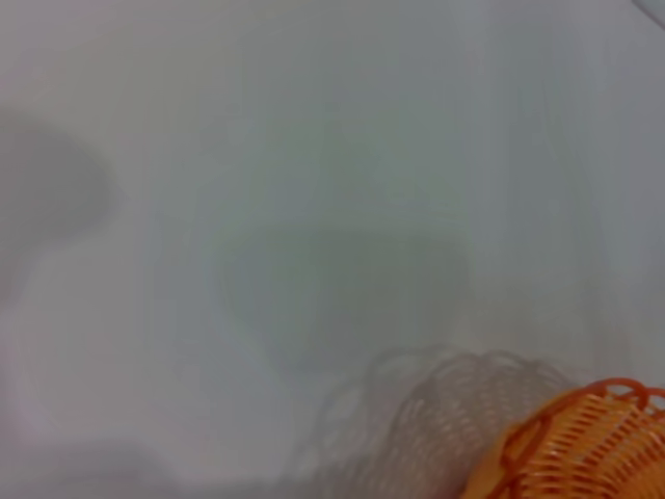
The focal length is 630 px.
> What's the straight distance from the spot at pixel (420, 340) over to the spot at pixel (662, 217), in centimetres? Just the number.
25
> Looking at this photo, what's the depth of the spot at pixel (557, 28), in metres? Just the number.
0.37
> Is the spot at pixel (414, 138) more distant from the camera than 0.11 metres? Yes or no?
Yes
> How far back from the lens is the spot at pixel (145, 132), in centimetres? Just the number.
19
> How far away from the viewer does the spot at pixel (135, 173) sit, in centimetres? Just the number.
19
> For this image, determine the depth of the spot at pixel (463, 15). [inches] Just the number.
12
